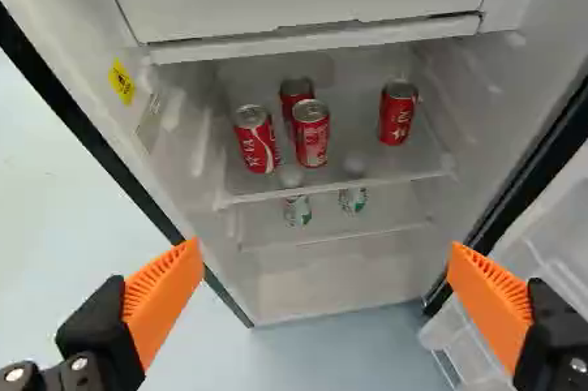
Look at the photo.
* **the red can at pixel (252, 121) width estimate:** 4.9 cm
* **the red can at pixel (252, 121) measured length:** 10.8 cm
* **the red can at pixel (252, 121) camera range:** 44.7 cm
